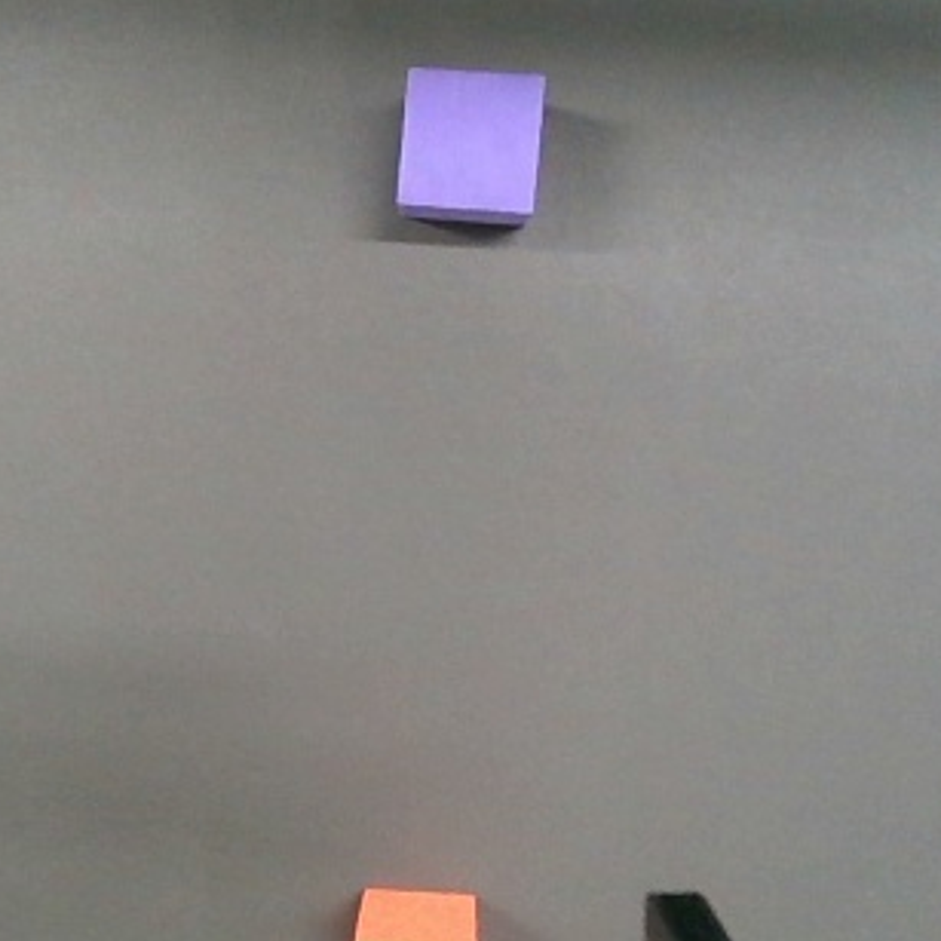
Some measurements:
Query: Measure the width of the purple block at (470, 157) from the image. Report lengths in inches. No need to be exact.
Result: 2 inches
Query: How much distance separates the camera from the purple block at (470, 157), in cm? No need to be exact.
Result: 53 centimeters
